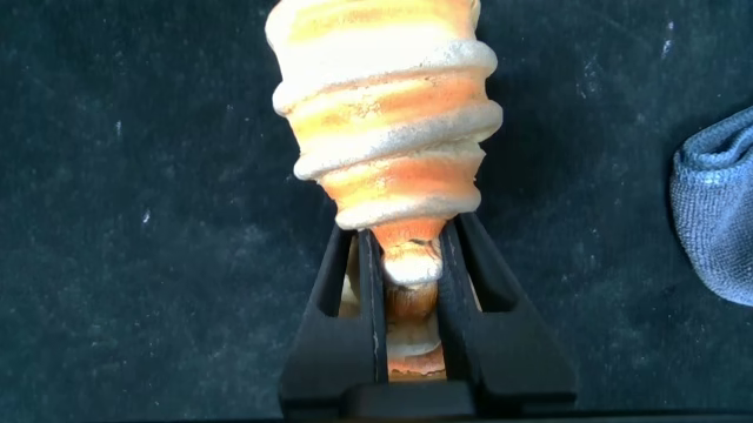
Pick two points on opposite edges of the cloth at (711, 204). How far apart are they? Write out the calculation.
Real span: about 6.2 cm
Endpoints: (711, 126), (711, 289)
Span in pixels = 289 - 126 = 163 px
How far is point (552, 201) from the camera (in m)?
0.133
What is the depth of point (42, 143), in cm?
11.0
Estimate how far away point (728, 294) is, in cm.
14.4
